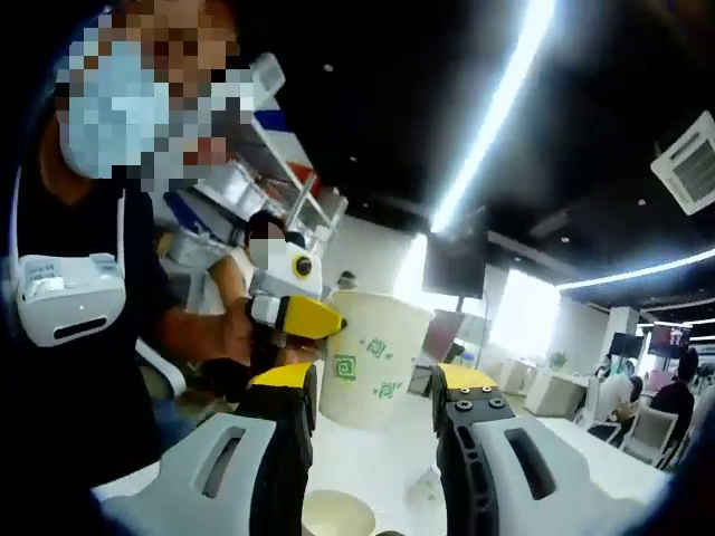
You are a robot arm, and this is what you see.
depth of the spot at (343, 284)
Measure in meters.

3.47 metres

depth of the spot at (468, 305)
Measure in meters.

4.64 metres

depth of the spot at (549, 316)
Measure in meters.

4.38 metres

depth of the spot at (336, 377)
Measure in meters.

0.12 metres

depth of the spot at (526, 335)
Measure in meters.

4.37 metres

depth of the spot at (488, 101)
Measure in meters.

1.46 metres

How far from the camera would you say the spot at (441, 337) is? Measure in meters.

0.97 metres

